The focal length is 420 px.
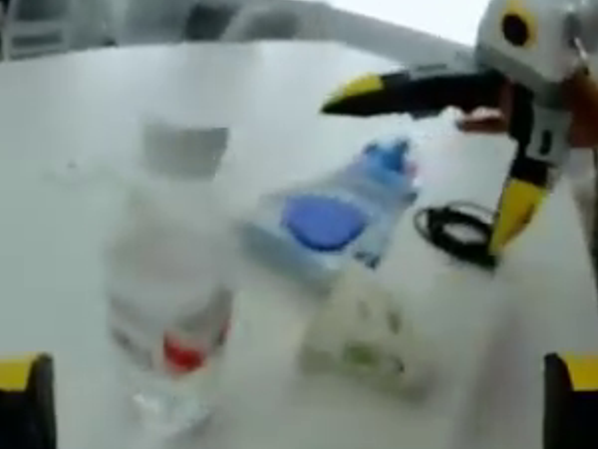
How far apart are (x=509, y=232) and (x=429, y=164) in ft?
1.732

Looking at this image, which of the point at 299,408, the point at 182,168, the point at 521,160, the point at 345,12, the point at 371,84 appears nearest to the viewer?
the point at 182,168

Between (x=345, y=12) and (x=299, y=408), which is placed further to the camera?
(x=345, y=12)

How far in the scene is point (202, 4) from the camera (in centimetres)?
252.0

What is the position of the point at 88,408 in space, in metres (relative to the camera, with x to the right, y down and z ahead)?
(-0.122, 0.111, 0.211)

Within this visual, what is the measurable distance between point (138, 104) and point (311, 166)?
1.056 ft

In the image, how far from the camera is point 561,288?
435mm

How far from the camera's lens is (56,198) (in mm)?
378

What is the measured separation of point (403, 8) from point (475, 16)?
0.463 metres

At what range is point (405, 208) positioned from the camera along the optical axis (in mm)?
534

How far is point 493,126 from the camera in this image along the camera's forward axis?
0.326m

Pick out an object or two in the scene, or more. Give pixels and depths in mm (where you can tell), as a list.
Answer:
- clear water bottle (166, 292)
- dark coiled cable (455, 234)
- blue wipes pack (327, 220): 438 mm
- small pale printed packet (363, 332): 261 mm

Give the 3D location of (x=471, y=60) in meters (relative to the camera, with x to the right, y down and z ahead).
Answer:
(0.134, -0.124, 0.290)

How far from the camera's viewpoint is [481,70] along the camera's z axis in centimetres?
27.9

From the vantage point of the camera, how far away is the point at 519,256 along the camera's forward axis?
48.3 cm

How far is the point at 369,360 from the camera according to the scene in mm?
261

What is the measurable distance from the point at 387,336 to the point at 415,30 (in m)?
2.540

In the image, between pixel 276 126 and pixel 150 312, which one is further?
pixel 276 126
